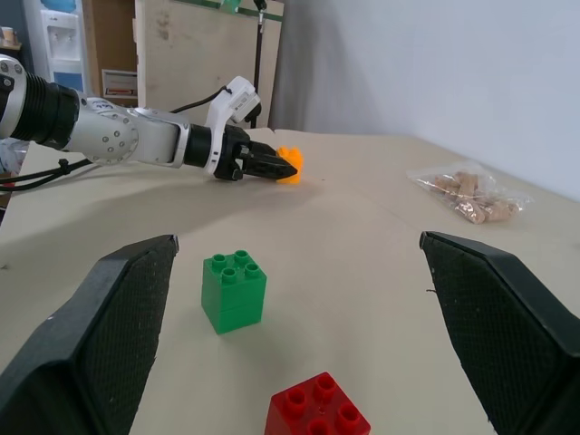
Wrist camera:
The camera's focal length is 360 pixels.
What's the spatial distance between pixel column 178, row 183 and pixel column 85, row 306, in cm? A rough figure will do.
39 centimeters
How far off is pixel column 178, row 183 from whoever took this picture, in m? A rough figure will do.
0.44 meters
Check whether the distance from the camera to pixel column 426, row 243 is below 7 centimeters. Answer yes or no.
no
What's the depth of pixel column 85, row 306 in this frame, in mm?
62 millimeters
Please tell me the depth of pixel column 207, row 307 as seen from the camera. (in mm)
244 millimeters
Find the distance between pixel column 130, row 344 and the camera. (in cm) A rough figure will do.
7 centimeters
